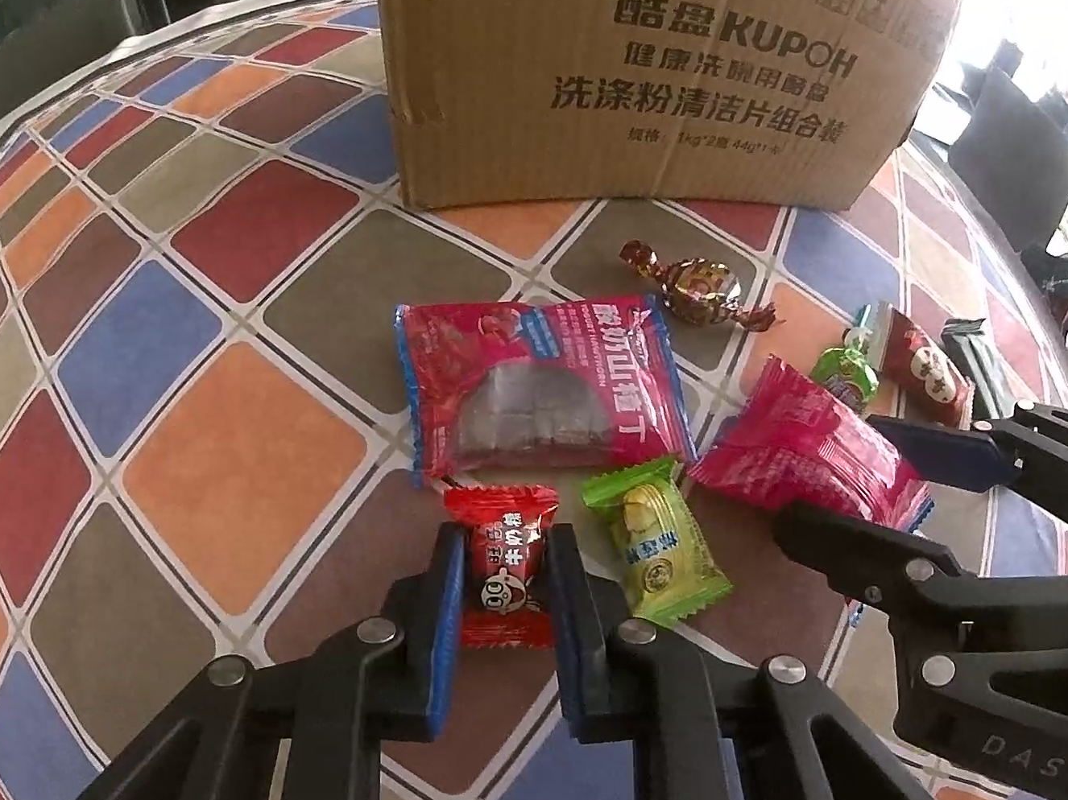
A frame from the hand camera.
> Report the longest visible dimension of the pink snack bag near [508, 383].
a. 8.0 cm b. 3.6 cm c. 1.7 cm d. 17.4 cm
a.
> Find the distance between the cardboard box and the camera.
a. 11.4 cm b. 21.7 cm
a.
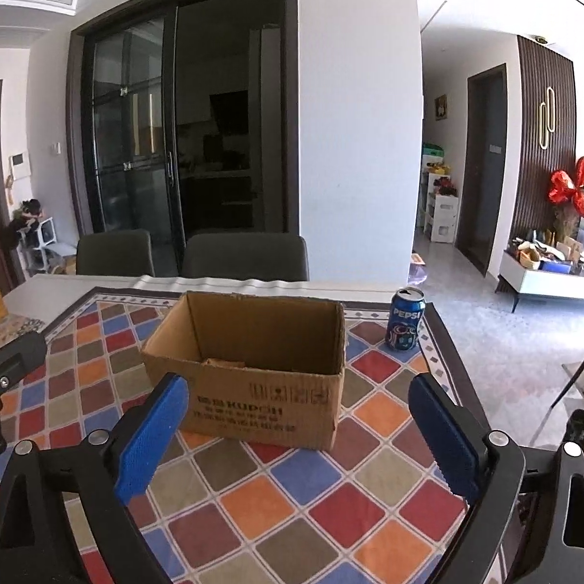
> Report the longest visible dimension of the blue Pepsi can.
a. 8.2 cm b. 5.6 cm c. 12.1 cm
c.
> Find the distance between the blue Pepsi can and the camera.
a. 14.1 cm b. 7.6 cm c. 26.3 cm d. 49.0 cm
d.
